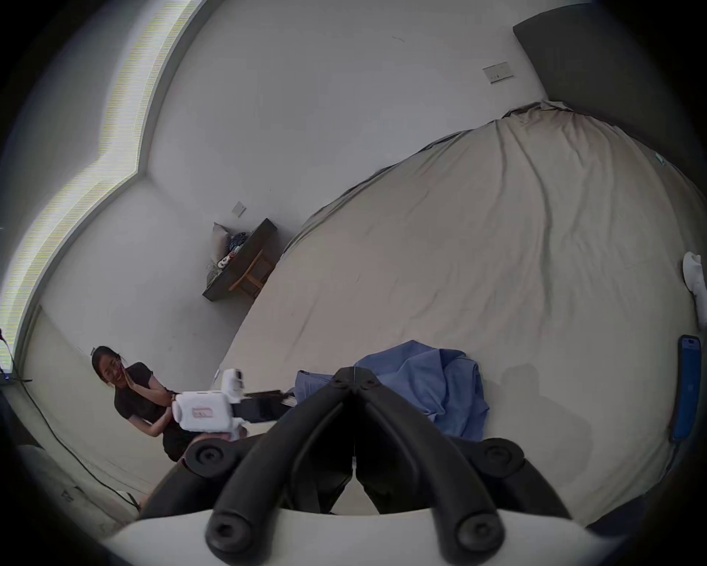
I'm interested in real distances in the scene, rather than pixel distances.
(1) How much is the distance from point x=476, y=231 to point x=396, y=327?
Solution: about 11.0 inches
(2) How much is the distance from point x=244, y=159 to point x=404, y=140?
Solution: about 45.8 inches
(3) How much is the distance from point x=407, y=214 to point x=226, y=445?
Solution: about 27.7 inches
